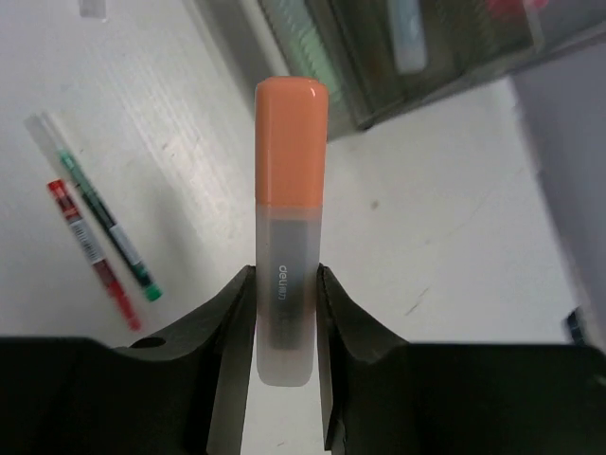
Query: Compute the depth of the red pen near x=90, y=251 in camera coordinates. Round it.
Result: That's 25 cm.
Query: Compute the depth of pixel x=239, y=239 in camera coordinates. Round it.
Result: That's 29 cm.
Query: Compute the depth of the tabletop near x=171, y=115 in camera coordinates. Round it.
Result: That's 27 cm.
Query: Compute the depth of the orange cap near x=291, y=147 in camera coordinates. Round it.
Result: That's 12 cm.
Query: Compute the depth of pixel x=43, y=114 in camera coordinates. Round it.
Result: That's 24 cm.
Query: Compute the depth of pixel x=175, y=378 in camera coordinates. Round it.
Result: That's 5 cm.
